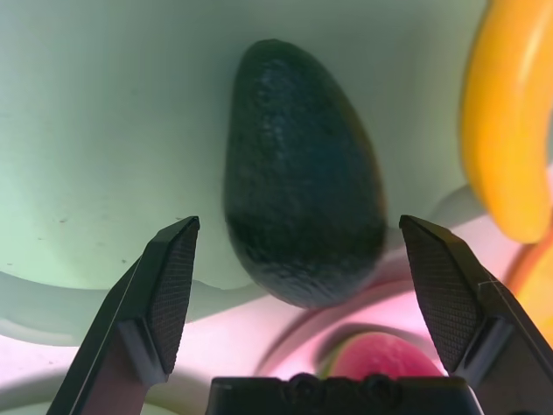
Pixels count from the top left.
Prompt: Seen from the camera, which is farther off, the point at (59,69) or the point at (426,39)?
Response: The point at (426,39).

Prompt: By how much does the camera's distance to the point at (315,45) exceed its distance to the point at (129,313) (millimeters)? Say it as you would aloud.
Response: Fifty-nine millimetres.

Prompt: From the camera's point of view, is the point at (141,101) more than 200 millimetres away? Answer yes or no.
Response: No.

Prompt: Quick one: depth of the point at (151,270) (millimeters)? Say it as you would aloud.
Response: Eighty-eight millimetres.

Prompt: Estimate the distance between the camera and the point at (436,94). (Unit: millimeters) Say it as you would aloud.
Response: One hundred fifty-seven millimetres.

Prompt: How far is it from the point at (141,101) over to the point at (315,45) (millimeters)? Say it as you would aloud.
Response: Seventy millimetres.

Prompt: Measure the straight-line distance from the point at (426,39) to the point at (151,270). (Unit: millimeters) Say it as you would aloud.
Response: One hundred forty-one millimetres.

